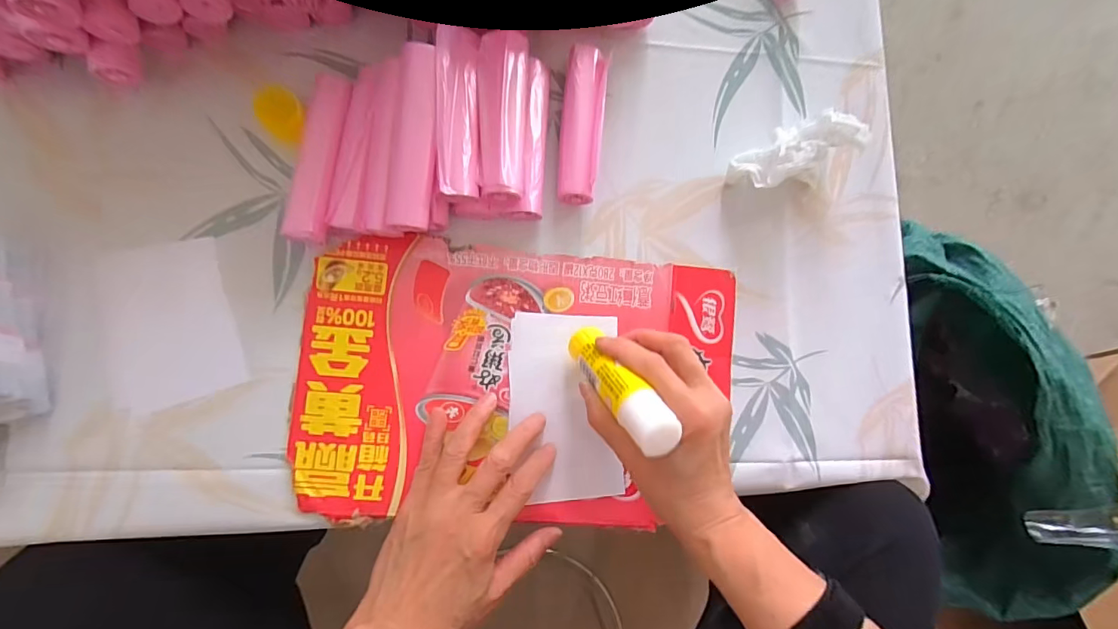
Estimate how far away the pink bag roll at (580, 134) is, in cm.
37.6
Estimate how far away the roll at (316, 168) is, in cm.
34.8
